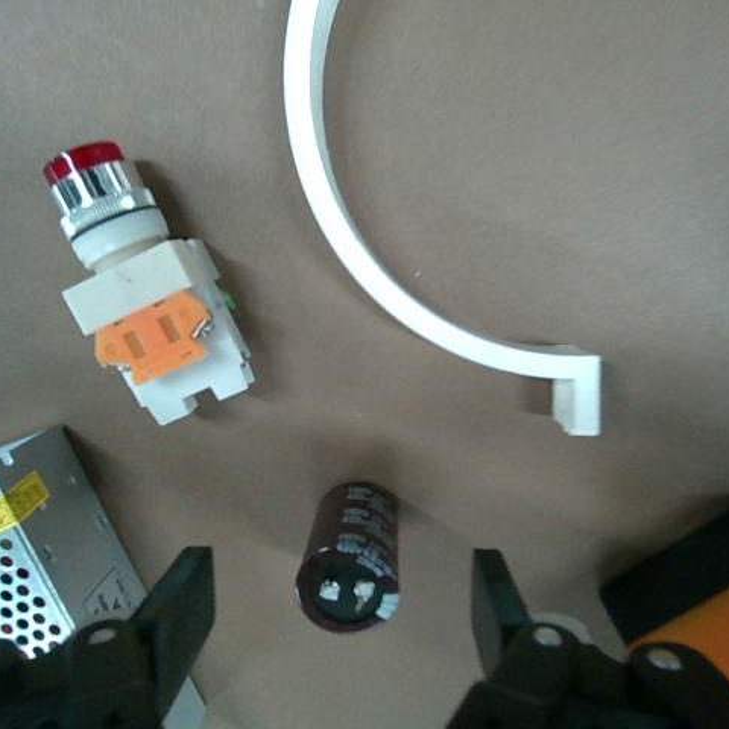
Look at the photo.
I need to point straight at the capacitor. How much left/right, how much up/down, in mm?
right by 2, then up by 3

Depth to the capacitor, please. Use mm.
163

